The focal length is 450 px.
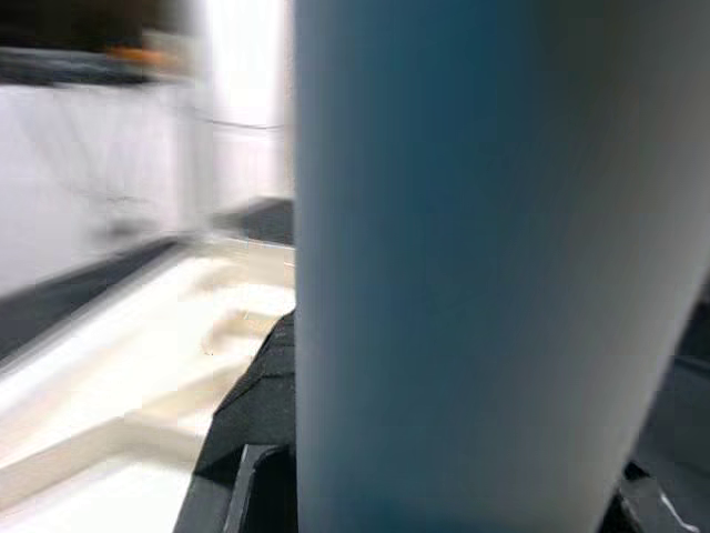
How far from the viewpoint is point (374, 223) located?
0.063m

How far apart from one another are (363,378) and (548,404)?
2.6 centimetres

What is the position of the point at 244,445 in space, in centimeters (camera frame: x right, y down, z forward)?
(-1.6, 2.7, 6.4)

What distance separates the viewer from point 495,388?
6.2 centimetres

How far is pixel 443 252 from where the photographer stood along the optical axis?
0.061 meters

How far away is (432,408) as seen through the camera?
0.221 feet

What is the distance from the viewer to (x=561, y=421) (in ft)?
0.202

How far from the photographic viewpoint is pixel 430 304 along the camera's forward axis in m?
0.064

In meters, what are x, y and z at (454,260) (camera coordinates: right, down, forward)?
(0.013, 0.000, 0.060)

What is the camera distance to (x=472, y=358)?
6.2 centimetres

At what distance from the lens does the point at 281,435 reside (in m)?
0.067

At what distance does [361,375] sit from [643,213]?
0.137 feet

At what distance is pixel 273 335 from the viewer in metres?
0.092

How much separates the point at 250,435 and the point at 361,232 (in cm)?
3.4

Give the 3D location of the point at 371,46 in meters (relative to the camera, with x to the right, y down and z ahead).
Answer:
(0.002, -0.028, 0.059)

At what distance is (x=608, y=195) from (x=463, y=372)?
1.15 inches

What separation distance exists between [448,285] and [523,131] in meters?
0.022

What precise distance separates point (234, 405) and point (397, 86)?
53 mm
